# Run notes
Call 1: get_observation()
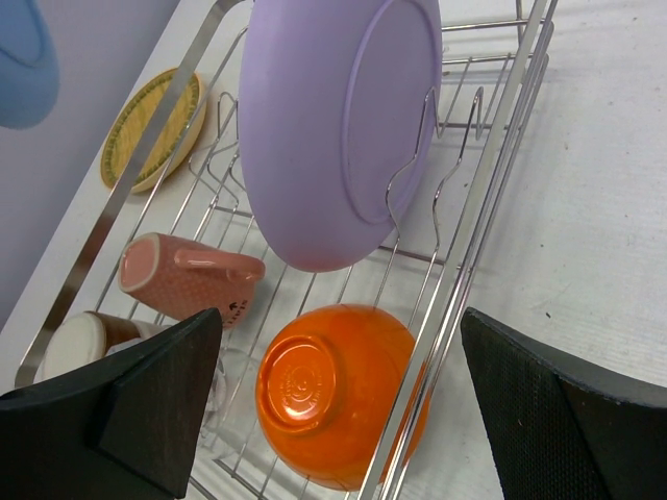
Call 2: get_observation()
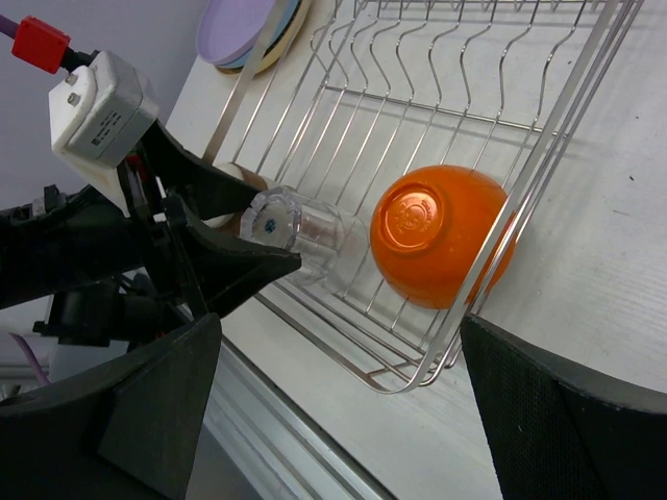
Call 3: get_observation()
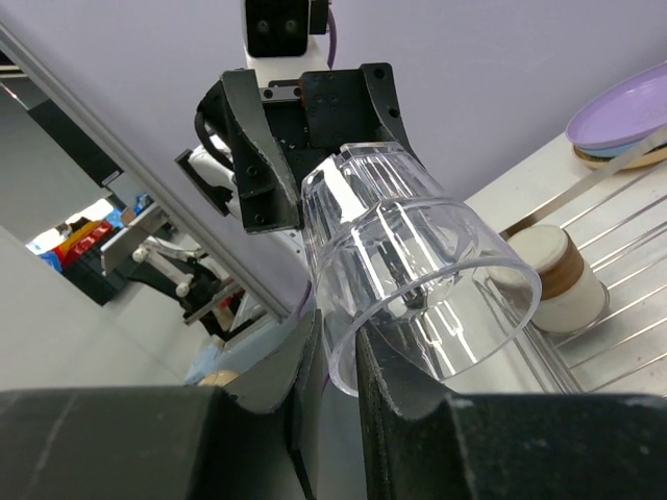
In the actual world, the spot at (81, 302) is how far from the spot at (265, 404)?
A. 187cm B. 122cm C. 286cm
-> C
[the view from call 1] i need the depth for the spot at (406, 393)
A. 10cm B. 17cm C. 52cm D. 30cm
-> B
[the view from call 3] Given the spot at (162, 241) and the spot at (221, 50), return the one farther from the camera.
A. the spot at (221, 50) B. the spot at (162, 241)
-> B
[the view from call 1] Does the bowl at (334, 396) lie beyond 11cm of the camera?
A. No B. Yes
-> B
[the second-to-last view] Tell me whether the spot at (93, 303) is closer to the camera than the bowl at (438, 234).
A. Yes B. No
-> B
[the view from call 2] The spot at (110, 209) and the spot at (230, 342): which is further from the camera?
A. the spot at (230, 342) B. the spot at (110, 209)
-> A
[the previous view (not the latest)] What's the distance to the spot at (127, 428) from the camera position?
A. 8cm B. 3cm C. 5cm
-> A
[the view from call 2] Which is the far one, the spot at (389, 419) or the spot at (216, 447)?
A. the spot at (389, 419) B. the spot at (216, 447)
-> B
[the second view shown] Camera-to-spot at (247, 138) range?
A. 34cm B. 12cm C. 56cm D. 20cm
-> C
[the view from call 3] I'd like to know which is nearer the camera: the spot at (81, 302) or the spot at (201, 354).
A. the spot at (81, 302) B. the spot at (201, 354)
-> B
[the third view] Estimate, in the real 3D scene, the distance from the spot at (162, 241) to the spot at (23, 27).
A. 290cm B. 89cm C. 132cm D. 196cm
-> B
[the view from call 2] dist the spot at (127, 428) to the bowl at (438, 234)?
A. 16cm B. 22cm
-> B
